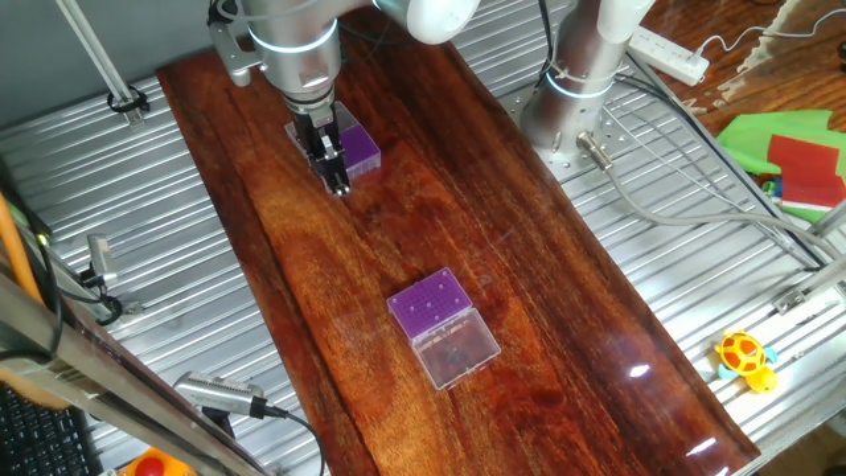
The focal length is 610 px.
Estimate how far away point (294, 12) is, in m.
0.630
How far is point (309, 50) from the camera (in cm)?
69.2
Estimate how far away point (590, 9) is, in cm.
92.5
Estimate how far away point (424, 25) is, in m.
0.623
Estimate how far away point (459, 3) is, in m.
0.626
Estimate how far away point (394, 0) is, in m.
0.625
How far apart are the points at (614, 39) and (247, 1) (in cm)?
59.0
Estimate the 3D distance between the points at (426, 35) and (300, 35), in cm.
13.8
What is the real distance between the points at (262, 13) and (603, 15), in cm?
52.6
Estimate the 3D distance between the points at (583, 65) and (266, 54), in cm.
55.6
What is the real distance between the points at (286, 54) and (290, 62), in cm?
1.0
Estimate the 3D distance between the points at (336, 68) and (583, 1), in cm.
42.3
